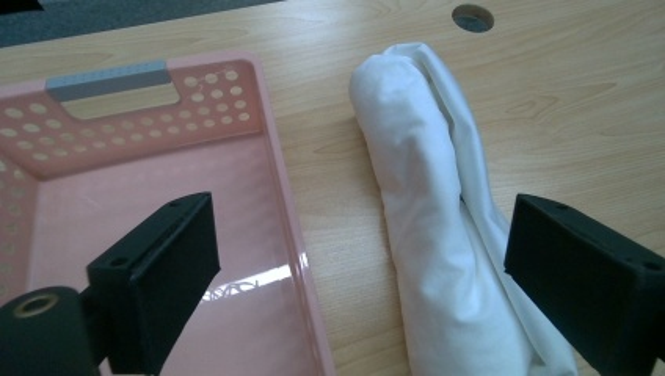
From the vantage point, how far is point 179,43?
1.213ft

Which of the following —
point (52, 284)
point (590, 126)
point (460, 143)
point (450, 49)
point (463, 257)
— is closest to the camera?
point (463, 257)

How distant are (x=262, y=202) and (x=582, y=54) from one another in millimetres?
392

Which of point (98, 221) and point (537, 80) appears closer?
point (98, 221)

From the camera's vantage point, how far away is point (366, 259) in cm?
26.9

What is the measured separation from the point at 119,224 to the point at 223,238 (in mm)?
86

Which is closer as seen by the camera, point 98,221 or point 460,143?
point 460,143

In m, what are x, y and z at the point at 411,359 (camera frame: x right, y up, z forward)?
(0.050, -0.107, 0.210)

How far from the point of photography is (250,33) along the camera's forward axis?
0.380 meters

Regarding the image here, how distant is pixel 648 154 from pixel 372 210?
27.6cm

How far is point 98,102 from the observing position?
1.054 feet

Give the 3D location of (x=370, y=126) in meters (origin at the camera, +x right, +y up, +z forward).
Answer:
(0.031, 0.047, 0.263)

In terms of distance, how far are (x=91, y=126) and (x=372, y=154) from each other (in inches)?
8.70

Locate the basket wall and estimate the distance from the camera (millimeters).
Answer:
(294,235), 188 millimeters

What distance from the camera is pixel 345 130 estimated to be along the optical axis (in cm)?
32.4

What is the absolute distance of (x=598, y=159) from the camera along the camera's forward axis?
1.042 feet

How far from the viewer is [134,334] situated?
0.062 metres

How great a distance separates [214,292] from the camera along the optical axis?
0.828ft
